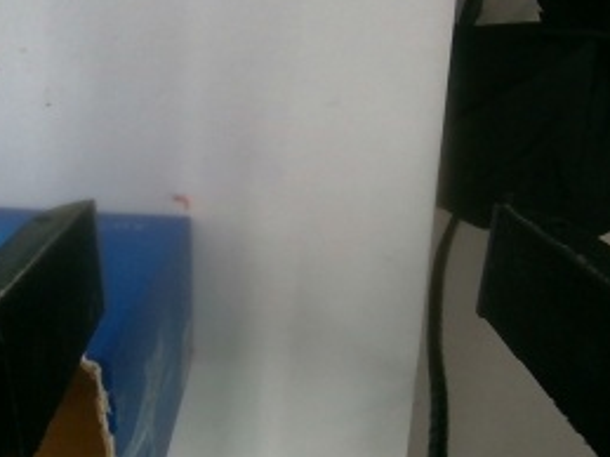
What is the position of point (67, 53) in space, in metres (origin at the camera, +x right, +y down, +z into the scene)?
(-0.131, -0.097, 0.265)

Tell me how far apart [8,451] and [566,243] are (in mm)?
92

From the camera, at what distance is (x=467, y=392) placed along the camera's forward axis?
1.143 m

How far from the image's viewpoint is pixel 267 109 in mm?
281

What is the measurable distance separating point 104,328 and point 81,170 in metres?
0.152

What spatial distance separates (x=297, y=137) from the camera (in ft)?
0.939

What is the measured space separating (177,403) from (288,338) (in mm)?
83

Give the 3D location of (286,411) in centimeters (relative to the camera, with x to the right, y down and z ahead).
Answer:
(-1.3, 11.8, 33.3)

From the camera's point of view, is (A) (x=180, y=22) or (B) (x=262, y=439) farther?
(B) (x=262, y=439)

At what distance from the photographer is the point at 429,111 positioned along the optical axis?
0.288 metres

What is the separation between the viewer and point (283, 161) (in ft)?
0.950

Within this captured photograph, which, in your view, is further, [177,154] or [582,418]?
[177,154]

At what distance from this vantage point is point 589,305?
81 mm

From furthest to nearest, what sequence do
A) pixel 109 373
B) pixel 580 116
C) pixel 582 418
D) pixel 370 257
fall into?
pixel 580 116, pixel 370 257, pixel 109 373, pixel 582 418

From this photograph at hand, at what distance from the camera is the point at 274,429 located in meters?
0.337

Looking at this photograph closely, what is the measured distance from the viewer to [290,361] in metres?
0.324

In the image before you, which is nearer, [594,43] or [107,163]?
[107,163]

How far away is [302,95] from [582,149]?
0.741 feet

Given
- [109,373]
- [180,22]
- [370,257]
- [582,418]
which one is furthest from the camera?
[370,257]

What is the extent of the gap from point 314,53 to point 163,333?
165 mm

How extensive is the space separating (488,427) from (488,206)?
0.918m

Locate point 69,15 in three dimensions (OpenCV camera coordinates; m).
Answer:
(-0.128, -0.116, 0.260)

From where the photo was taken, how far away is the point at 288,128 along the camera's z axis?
28.4 cm
